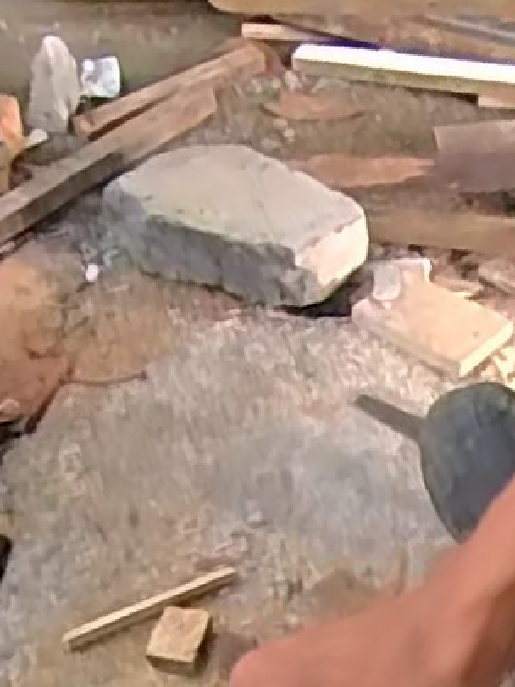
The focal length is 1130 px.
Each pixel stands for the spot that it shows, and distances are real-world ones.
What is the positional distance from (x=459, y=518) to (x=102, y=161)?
0.579 meters

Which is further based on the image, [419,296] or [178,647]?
[419,296]

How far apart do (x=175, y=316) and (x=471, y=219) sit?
292 millimetres

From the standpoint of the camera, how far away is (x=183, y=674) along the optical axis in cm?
68.4

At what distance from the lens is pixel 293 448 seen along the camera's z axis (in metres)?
0.833

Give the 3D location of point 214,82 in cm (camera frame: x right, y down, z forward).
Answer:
(-4.6, -27.7, 120.0)

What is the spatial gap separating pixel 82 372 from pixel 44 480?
12.6 cm

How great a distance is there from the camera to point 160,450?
83.1 centimetres

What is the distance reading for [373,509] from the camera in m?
0.790

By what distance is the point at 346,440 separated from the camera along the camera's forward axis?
2.753ft

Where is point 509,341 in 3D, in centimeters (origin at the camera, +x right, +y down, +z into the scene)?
(20.7, -0.1, 91.7)

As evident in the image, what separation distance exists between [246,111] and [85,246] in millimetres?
273

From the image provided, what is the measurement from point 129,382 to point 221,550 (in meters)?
0.183

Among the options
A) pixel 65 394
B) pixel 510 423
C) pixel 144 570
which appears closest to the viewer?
pixel 510 423

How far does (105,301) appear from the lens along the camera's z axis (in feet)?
3.140

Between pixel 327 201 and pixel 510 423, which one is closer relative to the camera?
pixel 510 423

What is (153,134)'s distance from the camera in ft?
3.726

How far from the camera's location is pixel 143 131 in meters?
1.132

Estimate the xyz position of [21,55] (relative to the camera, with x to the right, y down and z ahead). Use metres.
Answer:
(-0.259, -0.317, 1.253)

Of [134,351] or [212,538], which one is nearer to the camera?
[212,538]

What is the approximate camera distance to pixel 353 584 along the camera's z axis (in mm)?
692

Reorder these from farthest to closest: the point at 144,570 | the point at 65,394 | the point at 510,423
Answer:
the point at 65,394 > the point at 144,570 > the point at 510,423

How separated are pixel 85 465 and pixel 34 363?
0.429 feet
